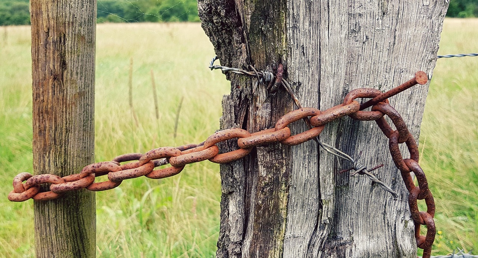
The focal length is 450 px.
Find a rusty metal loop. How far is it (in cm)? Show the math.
Position in the image: (264, 138)
Endpoints: (237, 144), (290, 131)
Size in the image = √((290 − 237)² + (144 − 131)²) = 55 px
True size ≈ 4.8 cm
Distance from the camera = focal length × true size ÷ size in the image = 450 × 4.8 ÷ 55 = 39.3 cm
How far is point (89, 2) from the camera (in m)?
0.435
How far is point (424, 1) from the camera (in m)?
0.404
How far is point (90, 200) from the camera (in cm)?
48.2
